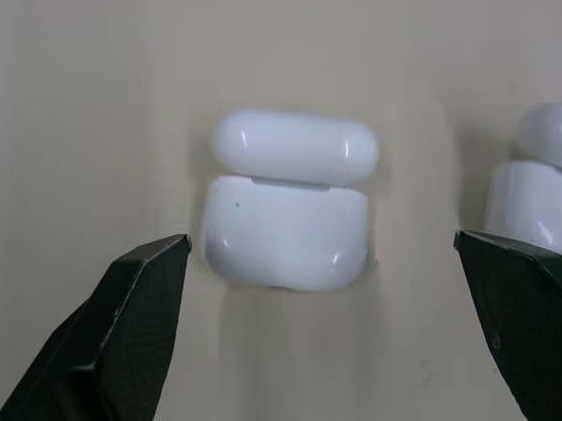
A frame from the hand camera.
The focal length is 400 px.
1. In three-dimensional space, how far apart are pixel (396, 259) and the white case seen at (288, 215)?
1.8 inches.
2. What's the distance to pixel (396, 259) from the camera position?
5.5 inches.
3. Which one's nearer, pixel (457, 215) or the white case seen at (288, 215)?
The white case seen at (288, 215).
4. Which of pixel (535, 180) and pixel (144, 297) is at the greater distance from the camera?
Pixel (535, 180).
